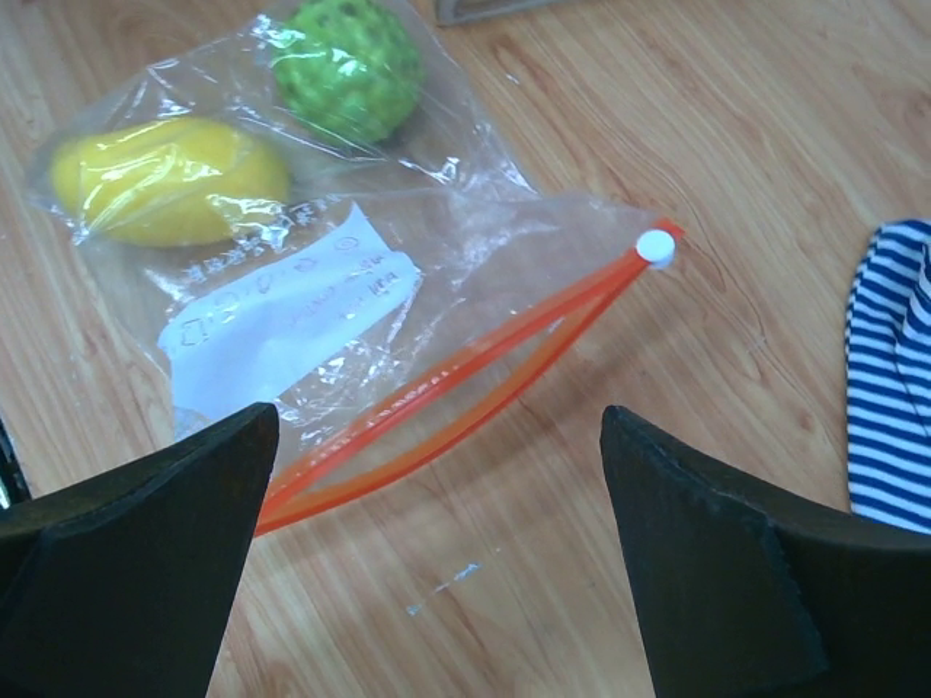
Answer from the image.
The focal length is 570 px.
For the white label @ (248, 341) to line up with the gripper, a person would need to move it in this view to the right.
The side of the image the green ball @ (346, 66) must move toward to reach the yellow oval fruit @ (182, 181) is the left.
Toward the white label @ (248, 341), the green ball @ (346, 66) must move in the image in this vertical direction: down.
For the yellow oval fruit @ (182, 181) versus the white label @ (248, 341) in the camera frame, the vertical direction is up.
